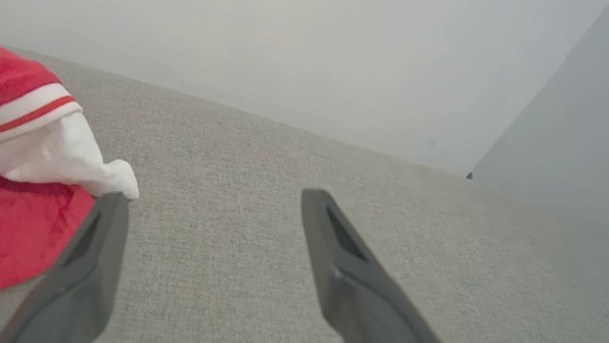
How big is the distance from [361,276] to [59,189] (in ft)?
0.67

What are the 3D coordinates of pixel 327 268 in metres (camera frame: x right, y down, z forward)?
(0.004, 0.019, 0.087)

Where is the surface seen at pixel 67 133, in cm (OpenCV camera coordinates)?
(-11.0, -1.8, 19.0)

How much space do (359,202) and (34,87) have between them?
0.26 m

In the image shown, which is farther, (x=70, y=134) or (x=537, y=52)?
(x=537, y=52)

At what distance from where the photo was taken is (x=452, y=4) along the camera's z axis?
0.65m

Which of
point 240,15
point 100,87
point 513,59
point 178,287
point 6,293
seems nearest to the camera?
point 6,293

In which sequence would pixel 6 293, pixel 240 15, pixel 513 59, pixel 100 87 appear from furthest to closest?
pixel 513 59
pixel 240 15
pixel 100 87
pixel 6 293

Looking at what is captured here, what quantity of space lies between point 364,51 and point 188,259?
49.1 centimetres

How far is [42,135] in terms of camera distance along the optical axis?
0.611 ft

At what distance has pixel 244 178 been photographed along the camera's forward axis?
1.072 ft

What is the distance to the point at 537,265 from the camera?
41.7 cm

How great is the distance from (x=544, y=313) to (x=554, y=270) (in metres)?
0.08

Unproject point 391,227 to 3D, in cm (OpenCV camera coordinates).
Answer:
(6.6, 4.4, 36.2)

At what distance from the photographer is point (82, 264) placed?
77mm

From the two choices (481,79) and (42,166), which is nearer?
(42,166)

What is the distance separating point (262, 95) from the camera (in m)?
0.65

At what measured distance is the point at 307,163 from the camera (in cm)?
39.2

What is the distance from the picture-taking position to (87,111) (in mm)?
315

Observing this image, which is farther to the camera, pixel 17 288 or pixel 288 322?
pixel 288 322

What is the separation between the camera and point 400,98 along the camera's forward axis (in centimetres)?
71.3

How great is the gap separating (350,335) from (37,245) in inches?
7.16

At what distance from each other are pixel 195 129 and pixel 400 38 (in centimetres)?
40.4
